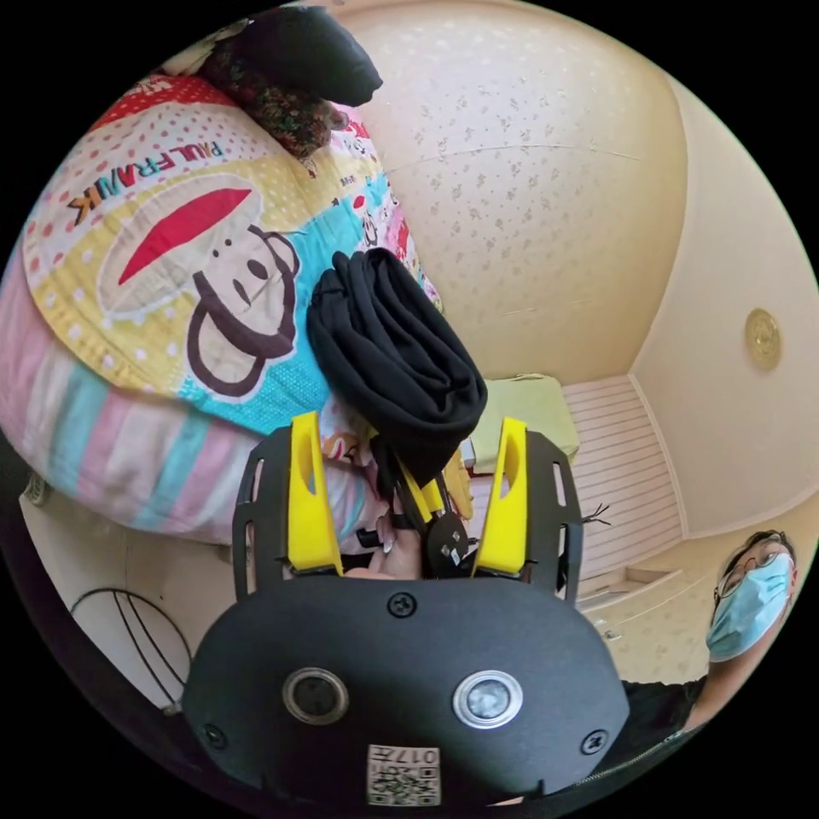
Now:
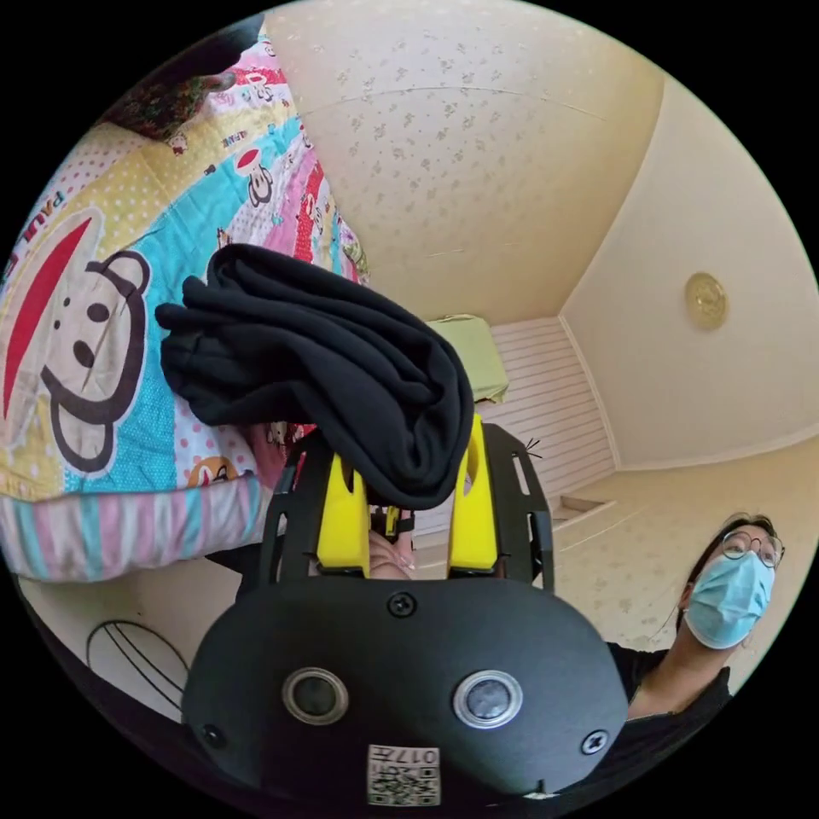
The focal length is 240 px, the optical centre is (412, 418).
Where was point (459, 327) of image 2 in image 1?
[531, 386]
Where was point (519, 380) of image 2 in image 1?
[590, 443]
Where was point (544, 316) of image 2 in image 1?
[614, 376]
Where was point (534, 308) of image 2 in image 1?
[604, 367]
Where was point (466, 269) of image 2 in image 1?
[539, 328]
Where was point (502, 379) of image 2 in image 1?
[573, 440]
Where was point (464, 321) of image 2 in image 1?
[536, 380]
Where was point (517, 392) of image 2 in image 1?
[588, 455]
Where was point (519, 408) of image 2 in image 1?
[589, 472]
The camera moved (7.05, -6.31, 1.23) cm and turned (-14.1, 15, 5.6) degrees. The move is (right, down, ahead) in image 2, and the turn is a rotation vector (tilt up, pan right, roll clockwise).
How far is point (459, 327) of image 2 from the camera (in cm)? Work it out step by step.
Match in image 1: (531, 386)
Lens distortion: too large to triangulate
Estimated depth ≈ 272.2 cm
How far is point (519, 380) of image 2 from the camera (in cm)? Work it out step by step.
Match in image 1: (590, 443)
Lens distortion: too large to triangulate
Estimated depth ≈ 292.4 cm
